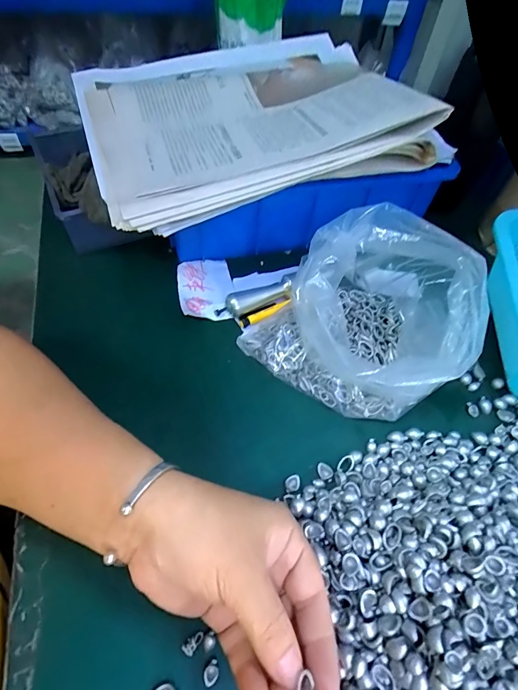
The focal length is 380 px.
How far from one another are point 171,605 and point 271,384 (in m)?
0.17

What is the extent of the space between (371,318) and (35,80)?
2051 mm

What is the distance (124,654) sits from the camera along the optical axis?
214mm

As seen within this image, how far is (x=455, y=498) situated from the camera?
25.1 cm

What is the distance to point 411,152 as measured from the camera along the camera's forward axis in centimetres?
32.3

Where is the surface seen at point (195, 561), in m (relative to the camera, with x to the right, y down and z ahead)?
(-0.029, 0.098, 0.174)

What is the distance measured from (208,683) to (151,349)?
234mm

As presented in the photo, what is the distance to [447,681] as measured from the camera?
0.19 meters

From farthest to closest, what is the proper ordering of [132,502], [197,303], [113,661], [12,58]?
[12,58]
[197,303]
[113,661]
[132,502]

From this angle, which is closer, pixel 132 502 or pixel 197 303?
pixel 132 502

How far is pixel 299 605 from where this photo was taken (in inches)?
7.62

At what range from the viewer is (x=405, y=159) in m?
0.33

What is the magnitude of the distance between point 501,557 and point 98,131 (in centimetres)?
41.6

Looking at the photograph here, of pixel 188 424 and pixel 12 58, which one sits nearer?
pixel 188 424

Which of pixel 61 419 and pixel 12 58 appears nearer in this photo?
pixel 61 419

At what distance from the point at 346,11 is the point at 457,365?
148.7 centimetres

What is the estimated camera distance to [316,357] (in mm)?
312

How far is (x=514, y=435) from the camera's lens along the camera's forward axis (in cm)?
30.2

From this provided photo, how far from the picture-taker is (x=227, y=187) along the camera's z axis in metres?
0.29

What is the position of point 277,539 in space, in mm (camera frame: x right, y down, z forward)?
(9, 100, 196)

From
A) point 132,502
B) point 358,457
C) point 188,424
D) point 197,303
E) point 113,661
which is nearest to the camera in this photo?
point 132,502

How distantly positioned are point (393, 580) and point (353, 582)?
0.074ft

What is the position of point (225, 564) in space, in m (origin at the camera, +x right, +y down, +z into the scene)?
(-0.015, 0.099, 0.173)
